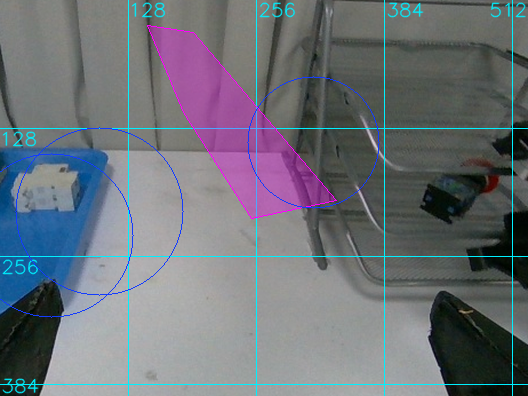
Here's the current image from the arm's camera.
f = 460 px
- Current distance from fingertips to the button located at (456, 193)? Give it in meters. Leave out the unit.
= 0.355
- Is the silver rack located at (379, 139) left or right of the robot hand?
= right
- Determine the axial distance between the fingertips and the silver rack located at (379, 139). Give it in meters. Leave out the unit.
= 0.269
